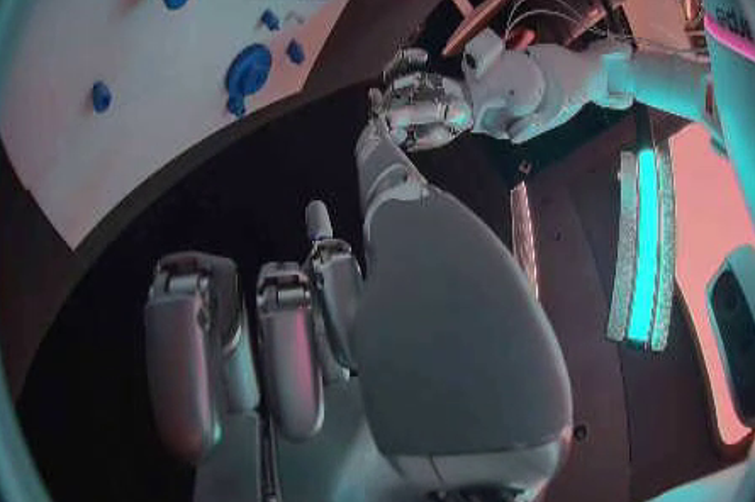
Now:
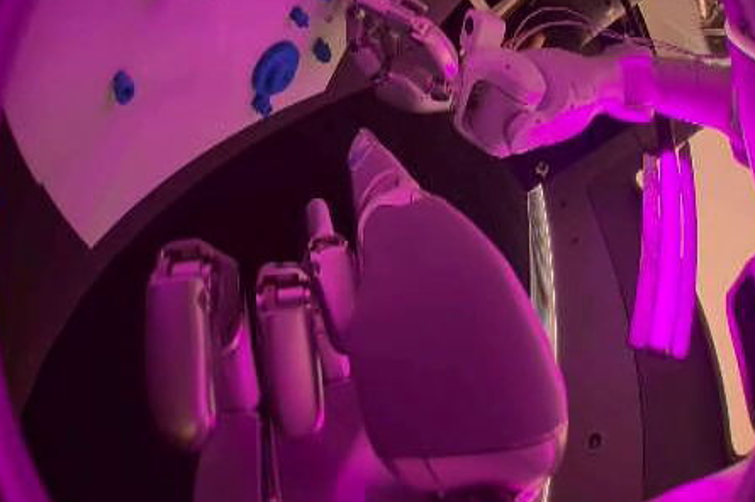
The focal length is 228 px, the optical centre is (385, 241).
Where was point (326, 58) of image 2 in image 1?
[300, 59]
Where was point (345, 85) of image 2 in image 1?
[321, 85]
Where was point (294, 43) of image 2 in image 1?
[266, 46]
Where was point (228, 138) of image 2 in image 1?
[204, 139]
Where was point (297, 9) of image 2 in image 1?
[268, 13]
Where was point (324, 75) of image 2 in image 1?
[299, 76]
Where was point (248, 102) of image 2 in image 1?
[222, 105]
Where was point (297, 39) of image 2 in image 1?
[269, 42]
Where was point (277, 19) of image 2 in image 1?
[248, 24]
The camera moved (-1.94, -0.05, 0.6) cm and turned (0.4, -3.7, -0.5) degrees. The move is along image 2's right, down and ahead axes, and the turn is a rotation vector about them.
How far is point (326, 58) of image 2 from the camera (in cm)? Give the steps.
Same point in image 1: (300, 59)
Lens distortion: too large to triangulate
Depth ≈ 25.8 cm
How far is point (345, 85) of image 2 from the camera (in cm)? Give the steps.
Same point in image 1: (321, 85)
Lens distortion: too large to triangulate
Depth ≈ 44.1 cm
